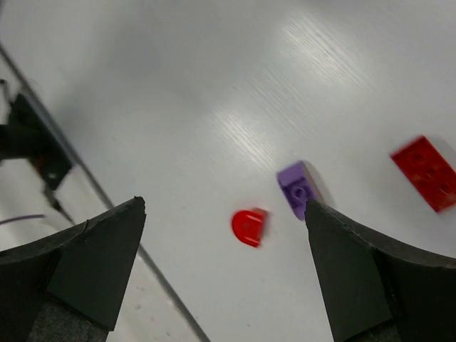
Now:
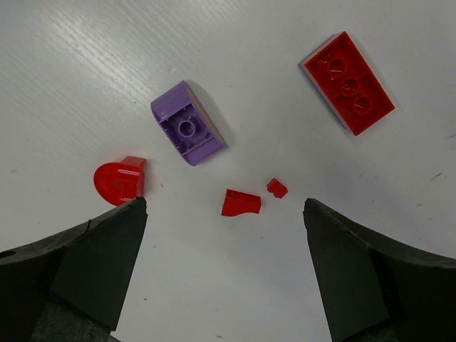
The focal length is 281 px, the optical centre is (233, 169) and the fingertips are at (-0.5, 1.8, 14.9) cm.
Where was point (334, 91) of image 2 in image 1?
[416, 177]
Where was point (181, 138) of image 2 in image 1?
[294, 199]
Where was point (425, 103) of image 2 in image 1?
out of view
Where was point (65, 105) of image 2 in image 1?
[222, 169]
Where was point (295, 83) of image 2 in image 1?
[386, 168]
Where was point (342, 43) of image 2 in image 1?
[421, 143]
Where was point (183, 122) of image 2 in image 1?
[297, 188]
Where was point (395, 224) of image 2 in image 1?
out of view
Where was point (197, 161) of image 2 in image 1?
[302, 217]
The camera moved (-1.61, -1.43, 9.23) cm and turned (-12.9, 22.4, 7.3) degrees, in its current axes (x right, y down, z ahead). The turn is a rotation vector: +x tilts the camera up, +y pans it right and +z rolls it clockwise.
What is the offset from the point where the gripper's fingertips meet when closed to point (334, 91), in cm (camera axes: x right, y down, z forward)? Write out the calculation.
Match in image 1: (416, 177)
Lens distortion: small
Without the rotation = (416, 177) rotated by (12.9, -22.4, -7.3) degrees = (284, 102)
Disparity in x = 284 − 334 = -50 px
Pixels from centre = 284 − 233 = 51 px
Depth = (focal length × move right − pixels from centre × move ahead) / disparity = (281 × (-1.61) − 51 × 9.23) / (-50) = (-452.41 − 470.73) / (-50) = -923.14 / (-50) = 18.5 cm
Right of the camera = (x − centre x) × depth / focal length = (334 − 233) × 18.5 / 281 = 6.6 cm
Down from the camera = (y − centre y) × depth / focal length = (91 − 169) × 18.5 / 281 = -5.1 cm
From the fingertips = (right, down, depth) − fingertips = (6.6, -5.1, 18.5) − (-0.5, 1.8, 14.9) = (7.1, -6.9, 3.6) cm
Is that point where the fingertips would close? no
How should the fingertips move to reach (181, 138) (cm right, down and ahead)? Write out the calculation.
Match in image 1: (294, 199)
Lens distortion: small
Without the rotation = (294, 199) rotated by (12.9, -22.4, -7.3) degrees = (182, 134)
Disparity in y = 134 − 138 = -4 px, too small to triangulate
Depth by eye ≈ 22.0 cm
Right of the camera = (x − centre x) × depth / focal length = (181 − 233) × 22.0 / 281 = -4.1 cm
Down from the camera = (y − centre y) × depth / focal length = (138 − 169) × 22.0 / 281 = -2.4 cm
From the fingertips = (right, down, depth) − fingertips = (-4.1, -2.4, 22.0) − (-0.5, 1.8, 14.9) = (-3.6, -4.2, 7.1) cm
Is that point where the fingertips would close? no
